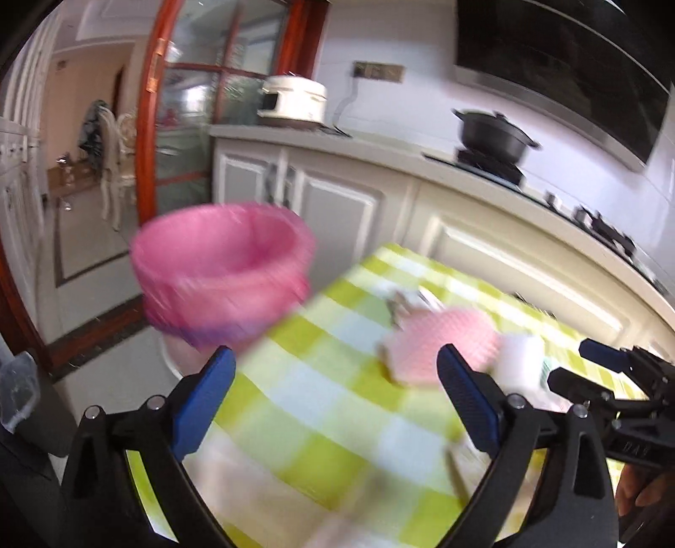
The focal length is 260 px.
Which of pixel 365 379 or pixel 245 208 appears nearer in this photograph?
pixel 365 379

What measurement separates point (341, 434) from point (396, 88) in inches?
48.94

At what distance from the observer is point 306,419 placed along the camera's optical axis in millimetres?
208

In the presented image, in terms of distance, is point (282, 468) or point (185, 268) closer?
point (282, 468)

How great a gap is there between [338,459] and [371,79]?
1.331 meters

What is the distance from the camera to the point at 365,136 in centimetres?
107.5

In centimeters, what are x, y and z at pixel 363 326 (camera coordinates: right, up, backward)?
(3.4, -6.3, -32.8)

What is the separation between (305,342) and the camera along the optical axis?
288 millimetres

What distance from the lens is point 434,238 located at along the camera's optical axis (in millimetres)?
563

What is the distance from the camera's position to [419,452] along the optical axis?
0.623 ft

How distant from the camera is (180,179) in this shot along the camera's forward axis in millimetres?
926

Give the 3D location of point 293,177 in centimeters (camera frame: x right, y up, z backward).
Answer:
(-12.3, 28.5, -69.7)

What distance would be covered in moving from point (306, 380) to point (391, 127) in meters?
1.125

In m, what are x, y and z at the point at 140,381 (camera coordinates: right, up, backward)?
(-0.729, -0.387, -0.704)

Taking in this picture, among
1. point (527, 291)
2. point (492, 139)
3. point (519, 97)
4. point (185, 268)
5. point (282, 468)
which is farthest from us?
point (519, 97)

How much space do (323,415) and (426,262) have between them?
40.3cm

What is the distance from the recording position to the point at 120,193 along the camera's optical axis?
147.9 cm

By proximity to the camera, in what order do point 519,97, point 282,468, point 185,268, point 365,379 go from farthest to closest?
point 519,97 → point 185,268 → point 365,379 → point 282,468

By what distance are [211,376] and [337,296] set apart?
0.290m

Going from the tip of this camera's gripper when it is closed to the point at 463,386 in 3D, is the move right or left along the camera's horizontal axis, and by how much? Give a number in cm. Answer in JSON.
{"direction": "right", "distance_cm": 4.9}

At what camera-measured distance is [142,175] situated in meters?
0.722

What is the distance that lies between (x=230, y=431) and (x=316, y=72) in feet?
4.888

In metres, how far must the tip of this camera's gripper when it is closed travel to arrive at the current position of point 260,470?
0.136

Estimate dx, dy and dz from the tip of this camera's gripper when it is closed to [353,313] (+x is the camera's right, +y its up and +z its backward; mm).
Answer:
(23, -14, -218)

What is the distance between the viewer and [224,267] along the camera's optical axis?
442 millimetres

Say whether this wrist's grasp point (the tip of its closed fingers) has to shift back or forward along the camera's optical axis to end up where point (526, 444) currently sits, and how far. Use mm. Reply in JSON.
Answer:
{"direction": "back", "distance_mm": 84}

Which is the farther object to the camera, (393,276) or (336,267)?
(336,267)
